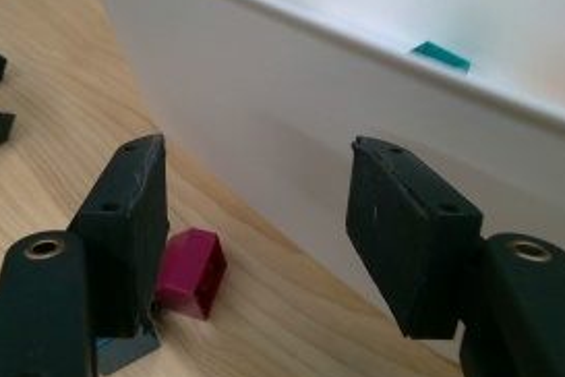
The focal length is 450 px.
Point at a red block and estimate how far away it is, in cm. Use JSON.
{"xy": [195, 262], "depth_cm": 20.1}
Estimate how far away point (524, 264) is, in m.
0.065
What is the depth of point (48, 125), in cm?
32.8
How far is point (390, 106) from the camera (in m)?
0.098
